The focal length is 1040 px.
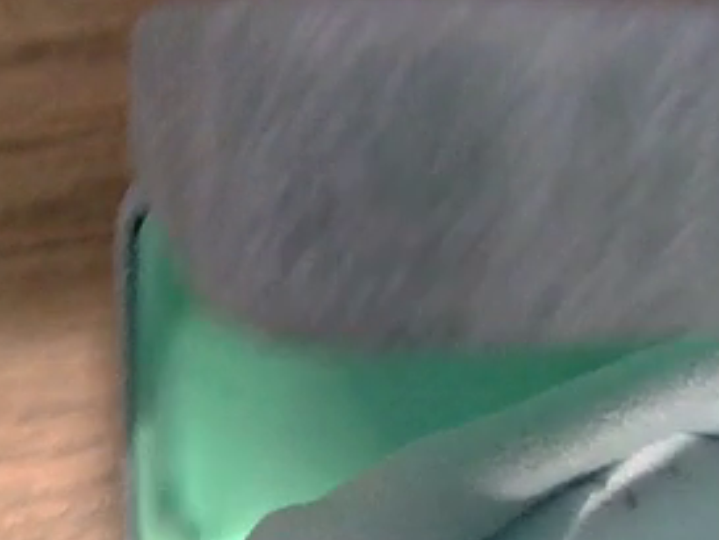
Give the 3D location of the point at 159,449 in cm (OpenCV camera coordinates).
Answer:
(-2.6, 2.3, 13.2)

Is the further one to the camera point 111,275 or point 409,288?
point 111,275

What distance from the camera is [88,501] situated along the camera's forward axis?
5.34 inches

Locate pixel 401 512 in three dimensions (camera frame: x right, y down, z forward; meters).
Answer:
(0.004, 0.021, 0.087)

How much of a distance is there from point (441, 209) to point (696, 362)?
67mm

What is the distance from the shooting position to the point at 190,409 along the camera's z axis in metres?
0.132

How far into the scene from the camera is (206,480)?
13.5 centimetres

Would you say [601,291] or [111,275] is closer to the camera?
[601,291]

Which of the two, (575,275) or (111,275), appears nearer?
(575,275)

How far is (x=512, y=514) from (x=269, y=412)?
0.044 meters

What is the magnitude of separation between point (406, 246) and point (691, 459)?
3.02 inches

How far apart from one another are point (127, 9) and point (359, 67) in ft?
0.285

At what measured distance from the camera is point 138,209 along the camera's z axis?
129 millimetres

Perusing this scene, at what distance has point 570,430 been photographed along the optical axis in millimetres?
99

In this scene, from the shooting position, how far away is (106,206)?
5.07 inches

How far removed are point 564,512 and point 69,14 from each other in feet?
0.263

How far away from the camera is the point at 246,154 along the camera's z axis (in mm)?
46

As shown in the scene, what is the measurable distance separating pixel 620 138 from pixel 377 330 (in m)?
0.015

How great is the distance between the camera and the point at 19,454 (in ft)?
0.434

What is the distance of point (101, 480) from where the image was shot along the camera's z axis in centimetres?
13.6

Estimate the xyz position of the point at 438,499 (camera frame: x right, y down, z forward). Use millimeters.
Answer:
(7, 20, 89)
